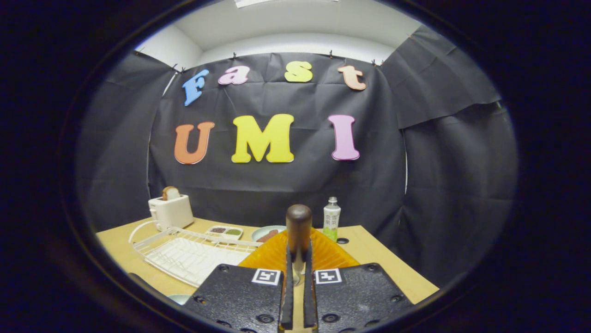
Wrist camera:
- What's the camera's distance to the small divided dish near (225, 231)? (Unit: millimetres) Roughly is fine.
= 536
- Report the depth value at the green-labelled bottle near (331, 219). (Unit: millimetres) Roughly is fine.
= 464
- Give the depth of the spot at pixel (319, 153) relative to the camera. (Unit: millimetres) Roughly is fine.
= 769
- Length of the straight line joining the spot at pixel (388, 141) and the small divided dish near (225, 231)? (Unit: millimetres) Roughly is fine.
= 1026
